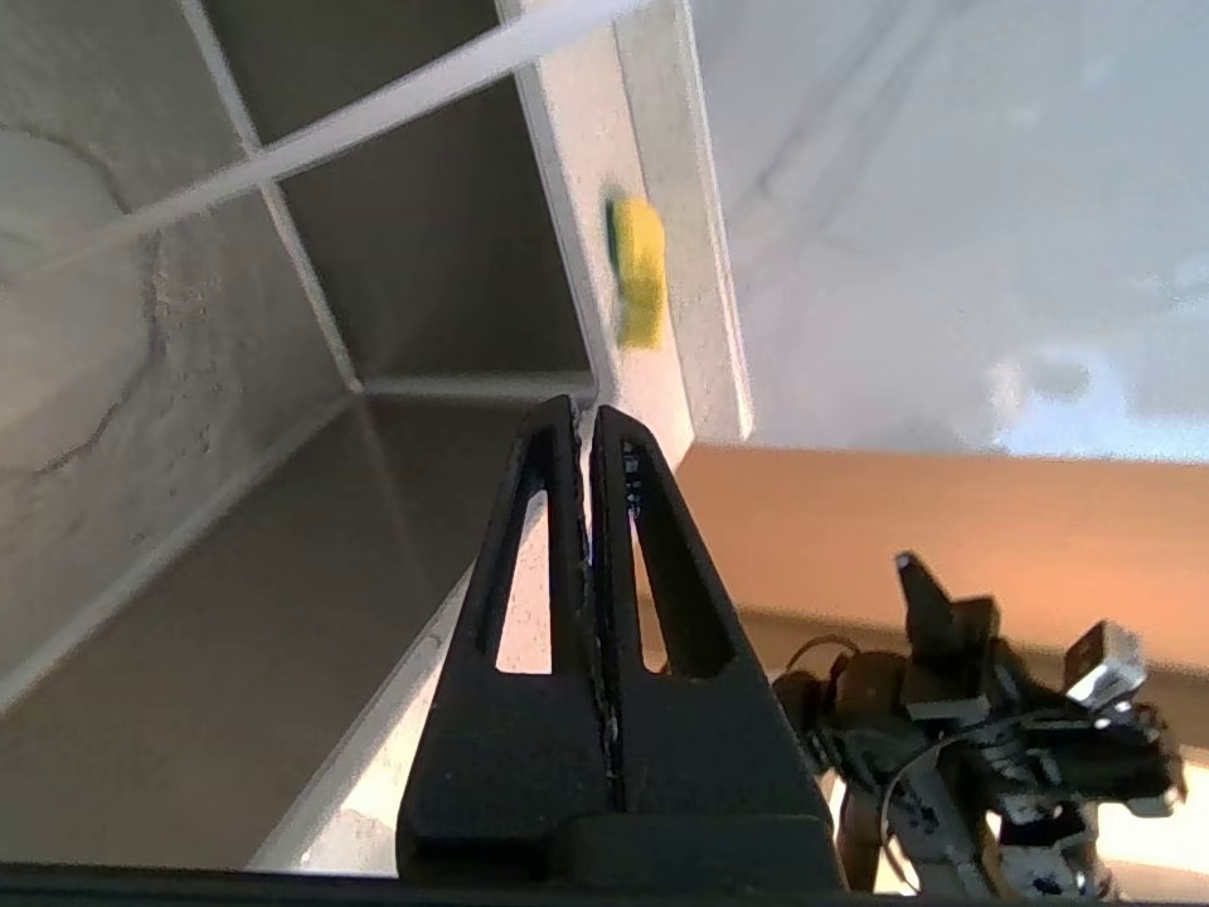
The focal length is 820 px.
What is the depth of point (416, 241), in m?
0.541
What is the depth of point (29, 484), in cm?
43.9
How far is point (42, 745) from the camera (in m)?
0.388
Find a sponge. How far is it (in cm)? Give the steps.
Pixel: (635, 222)
Edges: (634, 196), (643, 348)
Apparent span = √((643 − 634)² + (348 − 196)²) = 152 px
True span ≈ 9.6 cm
Distance = focal length × true span ÷ apparent span = 820 × 9.6 ÷ 152 = 51.8 cm
